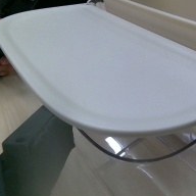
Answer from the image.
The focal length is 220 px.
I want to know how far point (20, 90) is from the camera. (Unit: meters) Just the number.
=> 0.357
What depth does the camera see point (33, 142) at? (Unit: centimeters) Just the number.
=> 7.1
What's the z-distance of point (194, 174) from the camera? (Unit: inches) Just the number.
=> 7.6
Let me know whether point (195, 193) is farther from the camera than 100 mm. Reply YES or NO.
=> YES.
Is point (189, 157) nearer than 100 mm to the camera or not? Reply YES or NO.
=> NO.
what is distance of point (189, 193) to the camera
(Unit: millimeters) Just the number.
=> 183
